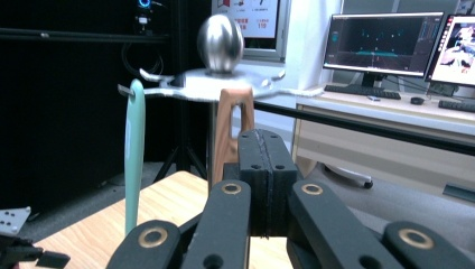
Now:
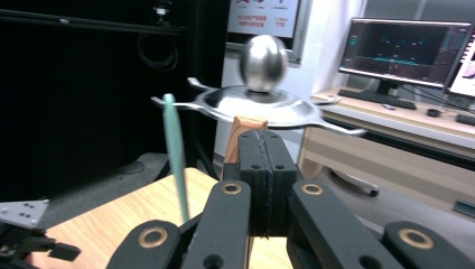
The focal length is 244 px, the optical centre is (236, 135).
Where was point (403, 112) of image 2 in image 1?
[388, 102]
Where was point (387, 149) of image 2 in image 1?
[375, 140]
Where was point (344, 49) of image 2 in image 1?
[326, 46]
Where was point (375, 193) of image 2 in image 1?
[369, 185]
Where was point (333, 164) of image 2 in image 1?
[325, 159]
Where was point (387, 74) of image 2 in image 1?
[370, 67]
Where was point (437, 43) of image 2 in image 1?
[414, 33]
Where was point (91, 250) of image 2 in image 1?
[82, 259]
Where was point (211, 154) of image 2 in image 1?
[203, 159]
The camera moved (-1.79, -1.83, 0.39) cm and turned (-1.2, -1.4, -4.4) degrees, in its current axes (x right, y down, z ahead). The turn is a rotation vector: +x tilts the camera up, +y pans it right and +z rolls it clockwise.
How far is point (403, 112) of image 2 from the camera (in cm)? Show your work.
Same point in image 1: (388, 102)
Lens distortion: small
Without the rotation = (388, 102) rotated by (1.2, 1.4, 4.4) degrees = (399, 108)
Shift in x = 399 - 403 = -4 px, too small to triangulate
Depth ≈ 124.3 cm
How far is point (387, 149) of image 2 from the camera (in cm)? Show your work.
Same point in image 1: (375, 140)
Lens distortion: small
Without the rotation = (375, 140) rotated by (1.2, 1.4, 4.4) degrees = (382, 146)
Shift in x = 382 - 387 = -5 px, too small to triangulate
Depth ≈ 126.2 cm
